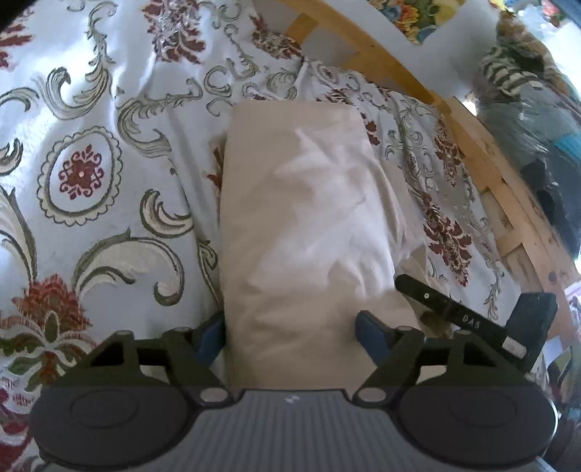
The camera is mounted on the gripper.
Estimate how far from the lens the floral bedspread at pixel (83,174) is. [meters] Digits only. -> 0.131
From where this photo was taken, how far away is the point at (280,73)? [meters] Digits only. -> 0.401
Could you work out the distance between the rail at pixel (501,203) and the beige garment at pixel (301,218)? [meters] Digits only. -> 0.685
Which is farther out, the rail at pixel (501,203) or the beige garment at pixel (301,218)? -> rail
What's the distance from my viewpoint to the point at (280,309)? [meters] Digits only. -> 0.135
what is distance of the point at (267,163) to the camera
[meters] Digits only. -> 0.180
Between the point at (89,214) and the point at (353,419), which is nearer the lens? -> point at (353,419)
How far away does the point at (79,302) sit from the point where this was shot? [meters] Digits only. -> 0.105
